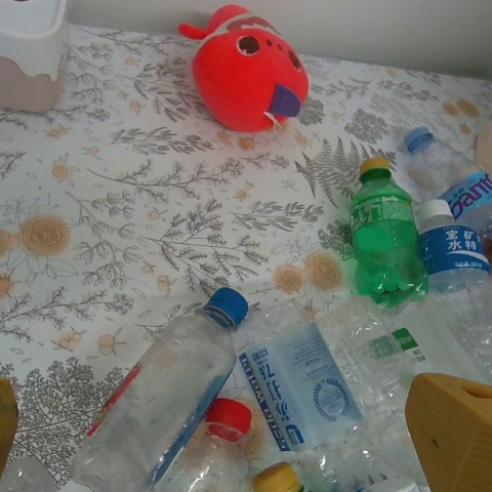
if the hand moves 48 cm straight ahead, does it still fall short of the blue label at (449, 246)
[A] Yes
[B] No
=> [B]
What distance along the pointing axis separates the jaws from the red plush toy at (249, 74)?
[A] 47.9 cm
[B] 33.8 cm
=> [B]
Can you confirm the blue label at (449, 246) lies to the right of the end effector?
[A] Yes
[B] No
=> [A]
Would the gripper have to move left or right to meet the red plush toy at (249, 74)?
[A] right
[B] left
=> [A]
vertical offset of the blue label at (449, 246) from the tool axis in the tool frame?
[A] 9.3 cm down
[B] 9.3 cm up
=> [A]
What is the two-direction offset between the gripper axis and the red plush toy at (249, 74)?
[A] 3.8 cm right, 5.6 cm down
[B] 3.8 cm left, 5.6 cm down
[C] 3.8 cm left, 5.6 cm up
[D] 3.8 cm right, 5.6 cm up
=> [D]
